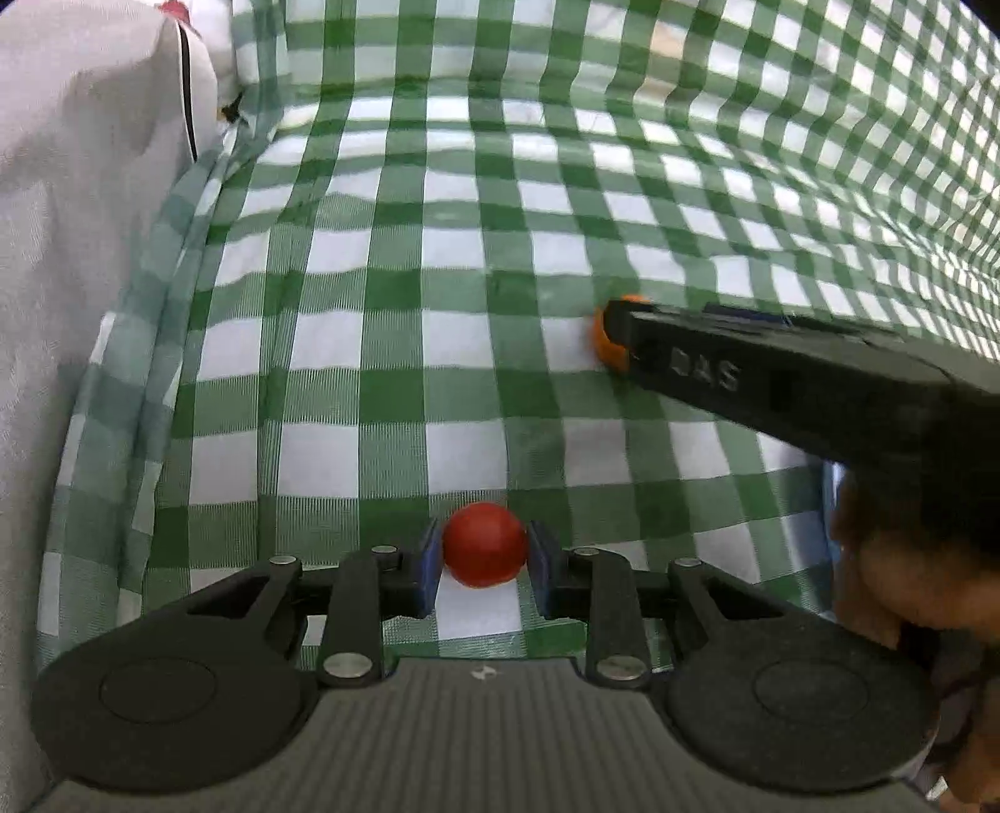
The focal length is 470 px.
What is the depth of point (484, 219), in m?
0.26
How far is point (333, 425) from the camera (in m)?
0.19
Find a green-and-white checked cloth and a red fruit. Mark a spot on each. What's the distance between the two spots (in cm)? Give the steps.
Green-and-white checked cloth: at (387, 272), depth ≈ 23.0 cm
Red fruit: at (484, 537), depth ≈ 14.2 cm
Offset in the image plane ≈ 12.4 cm
Depth offset = 23.0 − 14.2 = 8.8 cm
Straight-line distance = √(offset in the image plane² + depth offset²) = √(12.4² + 8.8²) = 15.2 cm
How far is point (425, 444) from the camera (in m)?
0.20
